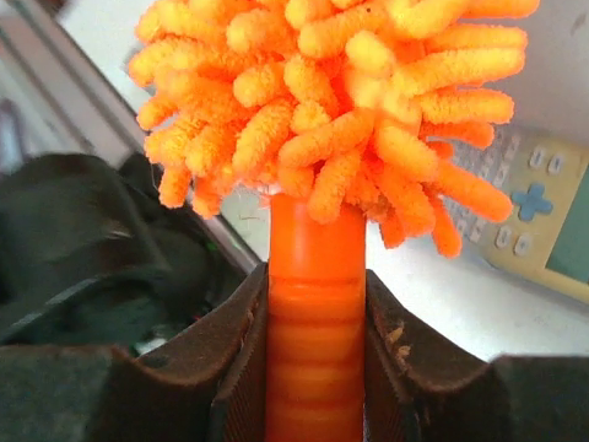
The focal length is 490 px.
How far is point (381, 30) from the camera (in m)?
0.100
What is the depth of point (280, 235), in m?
0.112
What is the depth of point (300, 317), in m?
0.108
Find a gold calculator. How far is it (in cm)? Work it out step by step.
Position in the image: (574, 236)
Edges: (520, 276), (573, 142)
Span in pixels = √((573 - 520)² + (276 - 142)²) = 144 px
Real span ≈ 7.6 cm
Distance = focal length · real span / span in pixels = 490 · 7.6 / 144 = 25.9 cm
